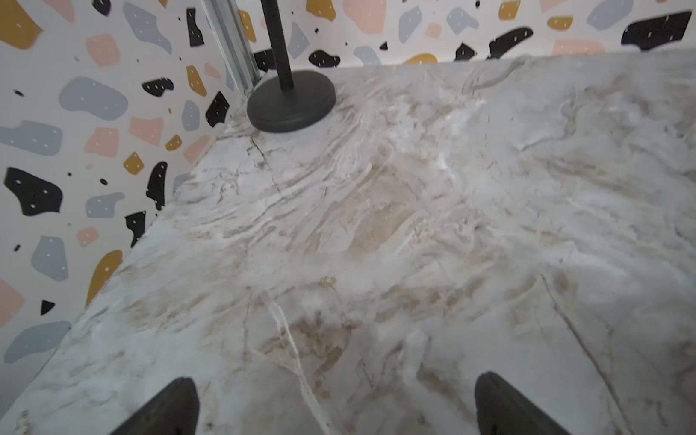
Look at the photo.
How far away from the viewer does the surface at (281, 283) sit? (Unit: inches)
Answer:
Around 8.2 inches.
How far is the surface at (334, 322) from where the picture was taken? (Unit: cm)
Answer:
Roughly 18.6 centimetres.
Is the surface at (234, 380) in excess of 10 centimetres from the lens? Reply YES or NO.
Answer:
YES
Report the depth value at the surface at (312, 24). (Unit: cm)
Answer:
Its depth is about 41.4 centimetres.
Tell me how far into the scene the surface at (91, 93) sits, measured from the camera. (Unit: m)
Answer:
0.272 metres, roughly.
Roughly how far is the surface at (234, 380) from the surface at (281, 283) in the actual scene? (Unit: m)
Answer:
Roughly 0.064 metres.
